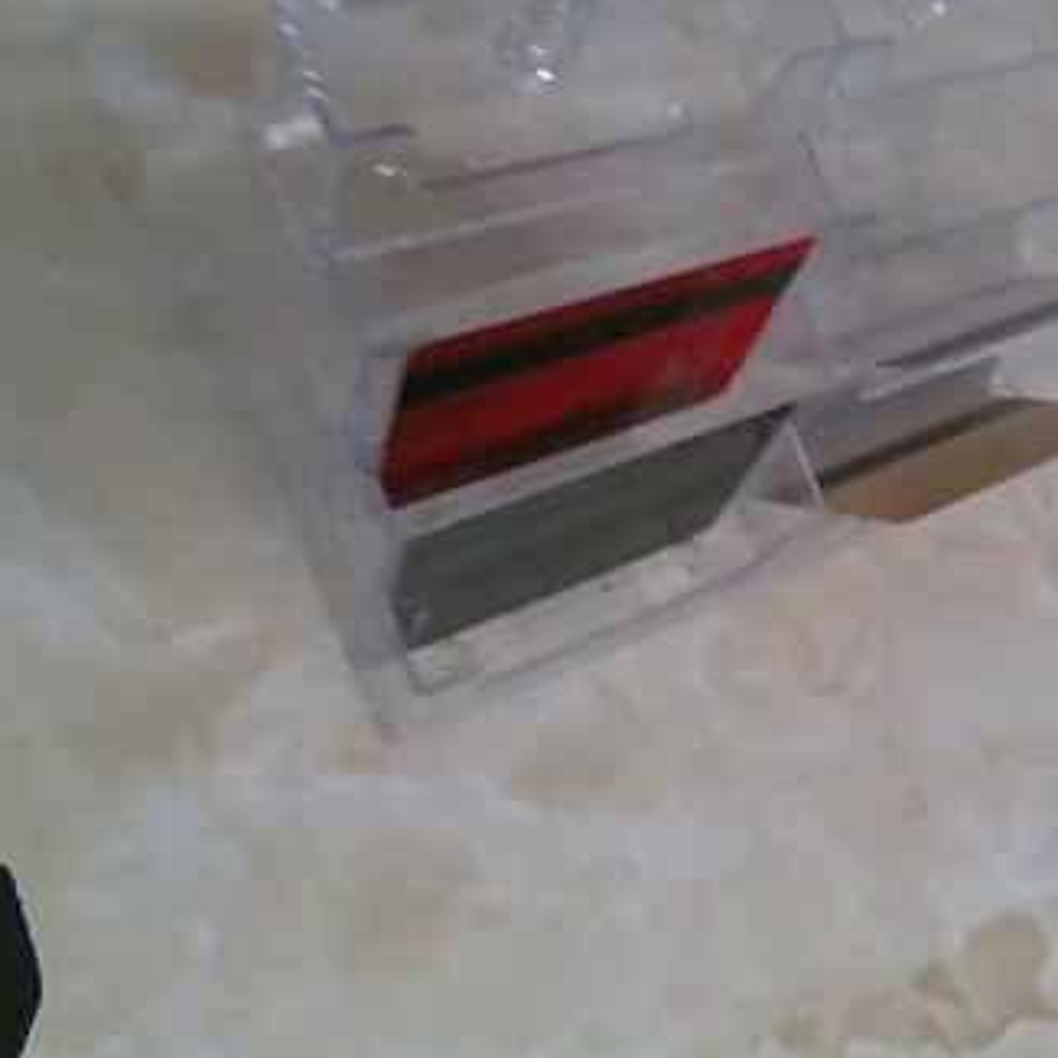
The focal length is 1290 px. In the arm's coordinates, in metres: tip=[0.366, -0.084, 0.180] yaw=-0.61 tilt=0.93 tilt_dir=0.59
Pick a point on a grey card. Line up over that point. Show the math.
Grey card: at (587, 535)
Going straight down, the gripper lands at: (255, 967)
Gap right in the image ≈ 0.050 m
Gap up in the image ≈ 0.082 m
Image right, in the arm's axes = (cos(yaw), sin(yaw)) = (cos(-0.61), sin(-0.61)) = (0.820, -0.573)
Image up, in the arm's axes = (-sin(yaw), cos(yaw)) = (0.573, 0.820)
Move = gap right · image right + gap up · image up = 0.050 · (0.820, -0.573) + 0.082 · (0.573, 0.820) = (0.088, 0.039) m
New position = tip + move = (0.366, -0.084) + (0.088, 0.039) = (0.454, -0.045) m
Distance to move = √(0.088² + 0.039²) = 0.096 m
Lined up before moving (within 0.02 m)? 0.096 ≥ 0.02, so no
